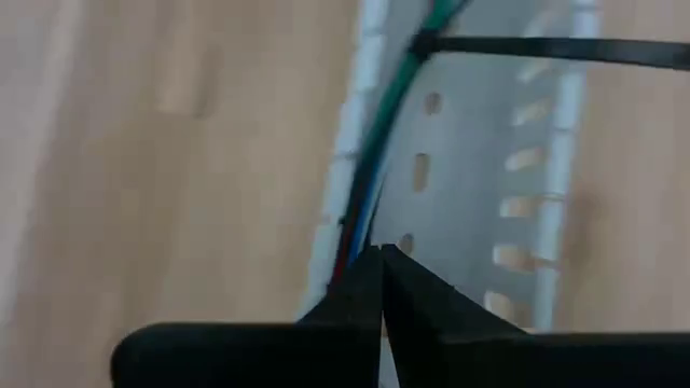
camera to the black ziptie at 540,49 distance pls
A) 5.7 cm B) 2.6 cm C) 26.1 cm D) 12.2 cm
D
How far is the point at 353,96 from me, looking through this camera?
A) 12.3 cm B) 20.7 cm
A
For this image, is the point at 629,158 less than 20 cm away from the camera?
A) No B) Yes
B
